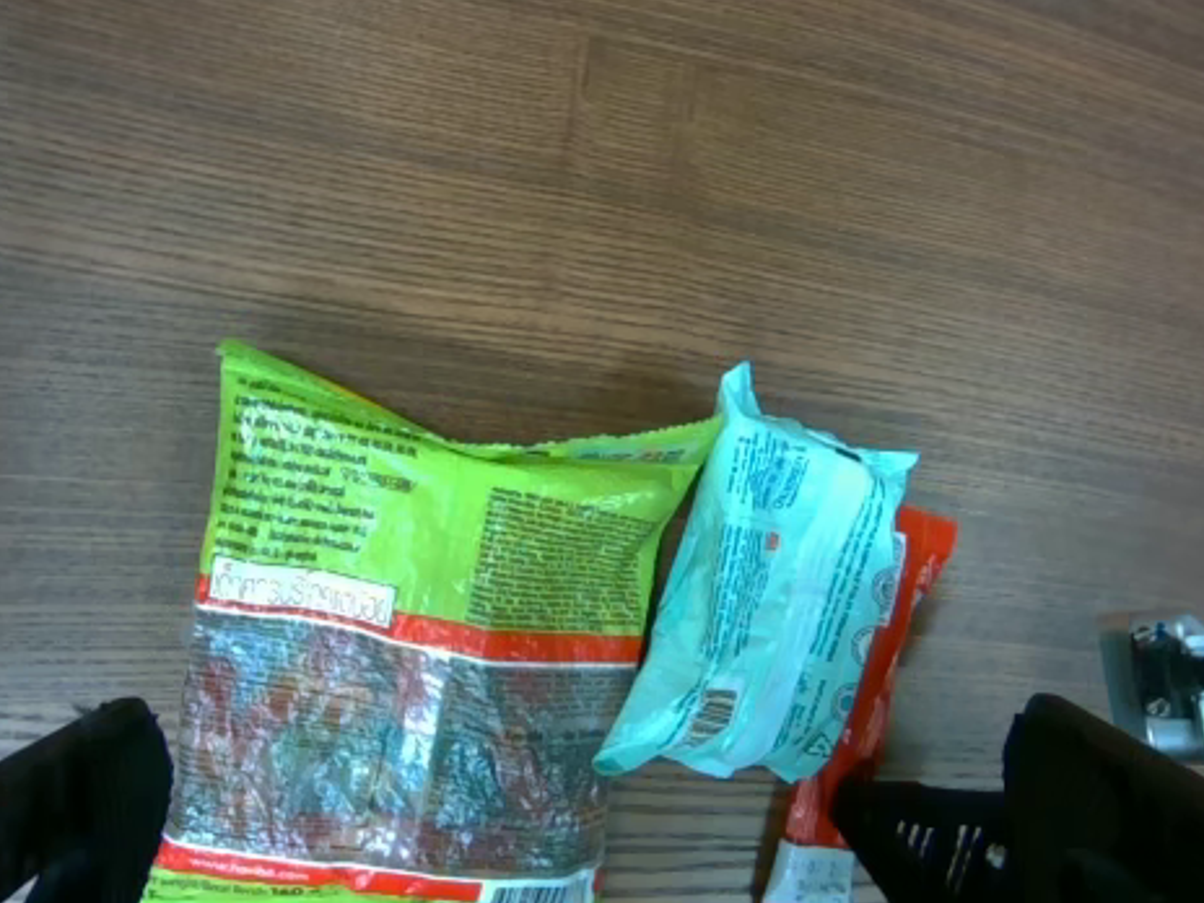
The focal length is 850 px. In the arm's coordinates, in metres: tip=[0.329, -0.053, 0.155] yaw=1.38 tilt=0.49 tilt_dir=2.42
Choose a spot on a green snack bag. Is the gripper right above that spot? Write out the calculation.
Green snack bag: at (424, 572)
Going straight down, the gripper lands at: (452, 551)
Offset right in the picture ≈ -0.007 m
Offset up in the picture ≈ -0.005 m
Picture right, in the arm's axes = (cos(yaw), sin(yaw)) = (cos(1.38), sin(1.38)) = (0.190, 0.982)
Picture up, in the arm's axes = (-sin(yaw), cos(yaw)) = (-0.982, 0.190)
Move = offset right × picture right + offset up × picture up = -0.007 × (0.190, 0.982) + (-0.005) × (-0.982, 0.190) = (0.004, -0.008) m
New position = tip + move = (0.329, -0.053) + (0.004, -0.008) = (0.333, -0.061) m
Distance to move = √(0.004² + (-0.008)²) = 0.009 m
Lined up (within 0.02 m)? 0.009 < 0.02, so yes
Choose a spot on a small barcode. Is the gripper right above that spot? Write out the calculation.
Small barcode: at (712, 717)
Going straight down, the gripper lands at: (452, 551)
Offset right in the picture ≈ 0.075 m
Offset up in the picture ≈ -0.050 m
Picture right, in the arm's axes = (cos(yaw), sin(yaw)) = (cos(1.38), sin(1.38)) = (0.190, 0.982)
Picture up, in the arm's axes = (-sin(yaw), cos(yaw)) = (-0.982, 0.190)
Move = offset right × picture right + offset up × picture up = 0.075 × (0.190, 0.982) + (-0.050) × (-0.982, 0.190) = (0.063, 0.064) m
New position = tip + move = (0.329, -0.053) + (0.063, 0.064) = (0.392, 0.011) m
Distance to move = √(0.063² + 0.064²) = 0.090 m
Lined up (within 0.02 m)? 0.090 ≥ 0.02, so no
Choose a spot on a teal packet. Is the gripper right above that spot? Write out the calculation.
Teal packet: at (787, 569)
Going straight down, the gripper lands at: (452, 551)
Offset right in the picture ≈ 0.099 m
Offset up in the picture ≈ -0.007 m
Picture right, in the arm's axes = (cos(yaw), sin(yaw)) = (cos(1.38), sin(1.38)) = (0.190, 0.982)
Picture up, in the arm's axes = (-sin(yaw), cos(yaw)) = (-0.982, 0.190)
Move = offset right × picture right + offset up × picture up = 0.099 × (0.190, 0.982) + (-0.007) × (-0.982, 0.190) = (0.026, 0.096) m
New position = tip + move = (0.329, -0.053) + (0.026, 0.096) = (0.355, 0.043) m
Distance to move = √(0.026² + 0.096²) = 0.099 m
Lined up (within 0.02 m)? 0.099 ≥ 0.02, so no
